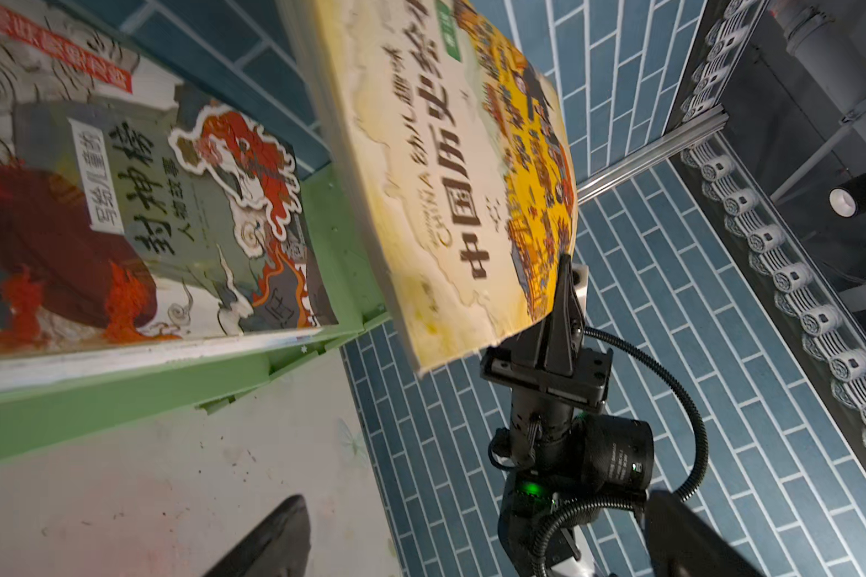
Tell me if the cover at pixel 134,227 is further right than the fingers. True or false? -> false
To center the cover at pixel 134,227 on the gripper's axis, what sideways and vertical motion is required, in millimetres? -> left: 190 millimetres; up: 23 millimetres
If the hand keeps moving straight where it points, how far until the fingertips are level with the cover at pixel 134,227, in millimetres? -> about 135 millimetres
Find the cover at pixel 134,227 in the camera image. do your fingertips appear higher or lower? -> lower
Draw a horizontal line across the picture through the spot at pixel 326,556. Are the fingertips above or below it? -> above
